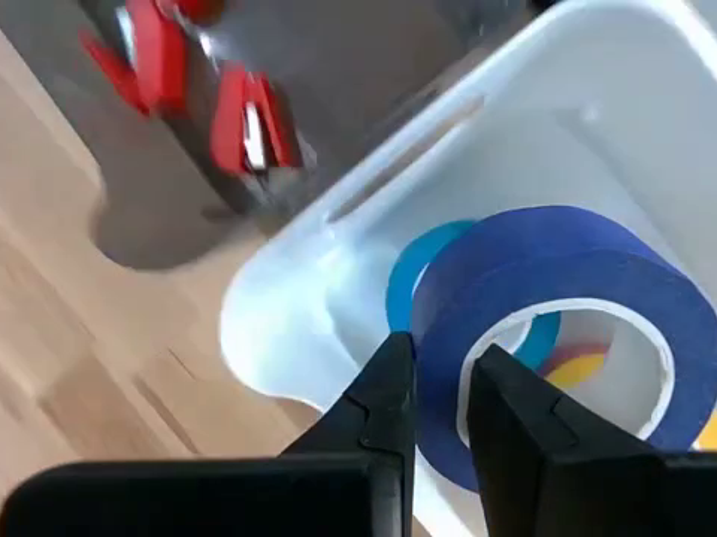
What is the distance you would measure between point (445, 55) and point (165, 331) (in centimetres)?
16.6

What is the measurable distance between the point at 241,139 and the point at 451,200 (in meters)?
0.084

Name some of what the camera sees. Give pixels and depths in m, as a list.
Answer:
- blue tape roll (566,299): 0.084 m

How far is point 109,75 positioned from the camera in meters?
0.197

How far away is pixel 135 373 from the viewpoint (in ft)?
0.729

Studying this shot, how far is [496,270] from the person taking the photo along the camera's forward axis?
0.083 m

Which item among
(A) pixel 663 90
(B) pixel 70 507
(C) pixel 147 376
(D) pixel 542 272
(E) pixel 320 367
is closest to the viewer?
(B) pixel 70 507

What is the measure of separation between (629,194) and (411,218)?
0.266 feet

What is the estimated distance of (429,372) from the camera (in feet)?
0.296

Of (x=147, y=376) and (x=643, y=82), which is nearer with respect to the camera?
(x=643, y=82)

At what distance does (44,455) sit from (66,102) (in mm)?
161

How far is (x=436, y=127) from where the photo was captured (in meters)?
0.119

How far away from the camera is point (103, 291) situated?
221mm

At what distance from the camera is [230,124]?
0.612 ft

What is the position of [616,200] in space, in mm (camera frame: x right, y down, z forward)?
(96, -25, 172)

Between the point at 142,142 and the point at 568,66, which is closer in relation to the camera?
the point at 568,66

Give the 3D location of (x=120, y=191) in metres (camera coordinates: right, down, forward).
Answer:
(-0.103, -0.033, 0.216)

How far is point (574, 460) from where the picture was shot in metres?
0.053
